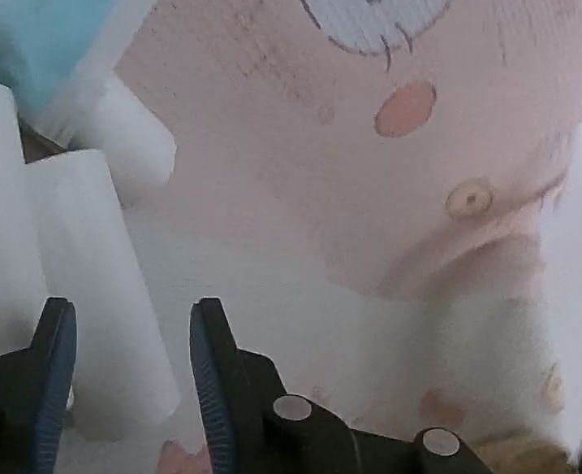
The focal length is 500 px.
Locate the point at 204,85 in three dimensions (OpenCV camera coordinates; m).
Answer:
(-0.049, -0.089, 0.283)

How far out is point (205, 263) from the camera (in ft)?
0.989

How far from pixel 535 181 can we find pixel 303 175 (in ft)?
1.245

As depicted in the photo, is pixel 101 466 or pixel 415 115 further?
pixel 415 115

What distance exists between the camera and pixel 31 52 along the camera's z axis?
0.428 feet

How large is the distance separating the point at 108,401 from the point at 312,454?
10.2cm

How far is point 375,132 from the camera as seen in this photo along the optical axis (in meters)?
0.425

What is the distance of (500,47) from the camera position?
404mm

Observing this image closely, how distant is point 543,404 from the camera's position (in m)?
0.519

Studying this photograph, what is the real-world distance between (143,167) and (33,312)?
0.317 feet

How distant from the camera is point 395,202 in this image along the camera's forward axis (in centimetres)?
52.2

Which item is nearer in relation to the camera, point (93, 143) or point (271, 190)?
point (93, 143)

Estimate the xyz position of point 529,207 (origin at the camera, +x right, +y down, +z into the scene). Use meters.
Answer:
(0.318, -0.028, 0.602)

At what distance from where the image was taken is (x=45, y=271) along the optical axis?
13.4 centimetres

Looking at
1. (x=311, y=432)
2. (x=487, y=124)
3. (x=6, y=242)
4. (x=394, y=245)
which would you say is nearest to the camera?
(x=311, y=432)

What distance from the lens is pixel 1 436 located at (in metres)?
0.069

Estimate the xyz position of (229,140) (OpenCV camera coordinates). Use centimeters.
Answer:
(-4.1, -6.5, 33.0)

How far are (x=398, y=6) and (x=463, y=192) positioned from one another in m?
0.304

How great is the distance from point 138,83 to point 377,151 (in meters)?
0.254

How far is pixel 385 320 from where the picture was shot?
2.016 ft

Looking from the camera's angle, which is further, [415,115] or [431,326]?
[431,326]

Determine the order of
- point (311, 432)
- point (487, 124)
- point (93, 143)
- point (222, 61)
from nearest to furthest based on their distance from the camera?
point (311, 432), point (93, 143), point (222, 61), point (487, 124)

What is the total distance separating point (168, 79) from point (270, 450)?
229 millimetres
